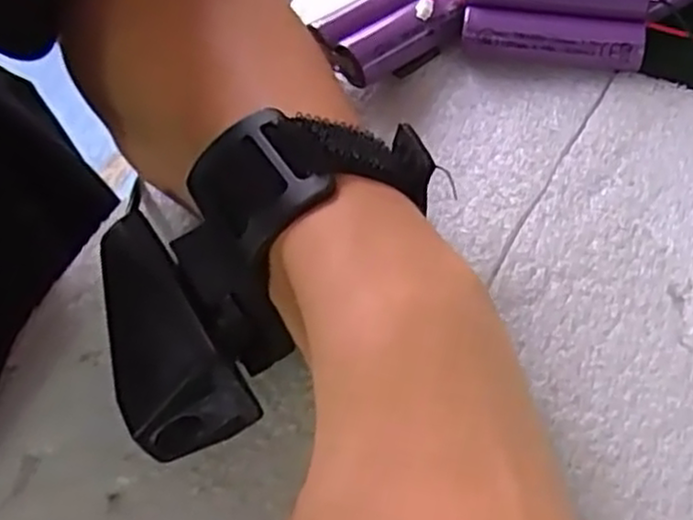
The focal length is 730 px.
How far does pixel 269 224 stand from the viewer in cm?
19.3

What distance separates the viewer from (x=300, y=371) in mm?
238

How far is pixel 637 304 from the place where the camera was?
0.22 metres

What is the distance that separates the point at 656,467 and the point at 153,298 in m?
0.15

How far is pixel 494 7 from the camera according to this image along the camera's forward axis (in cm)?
25.4

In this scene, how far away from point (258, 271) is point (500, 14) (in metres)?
0.13

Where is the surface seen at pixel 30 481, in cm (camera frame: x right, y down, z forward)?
(-8.6, 6.1, 23.8)

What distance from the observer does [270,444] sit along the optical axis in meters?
0.23

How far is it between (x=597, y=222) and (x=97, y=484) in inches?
6.57

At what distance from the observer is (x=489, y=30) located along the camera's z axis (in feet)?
0.83

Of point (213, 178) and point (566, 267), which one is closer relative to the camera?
point (213, 178)

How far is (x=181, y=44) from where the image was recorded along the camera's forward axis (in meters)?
0.23

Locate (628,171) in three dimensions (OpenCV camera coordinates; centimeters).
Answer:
(9.6, -3.0, 23.5)

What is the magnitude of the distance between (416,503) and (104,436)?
125mm

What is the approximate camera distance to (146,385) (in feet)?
0.67

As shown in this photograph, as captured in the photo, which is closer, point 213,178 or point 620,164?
point 213,178

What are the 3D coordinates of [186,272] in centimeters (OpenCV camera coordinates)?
(-4.2, 0.2, 21.5)

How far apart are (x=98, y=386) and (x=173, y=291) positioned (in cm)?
5.6

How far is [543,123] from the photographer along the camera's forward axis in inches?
9.83

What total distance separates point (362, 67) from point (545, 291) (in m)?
0.10
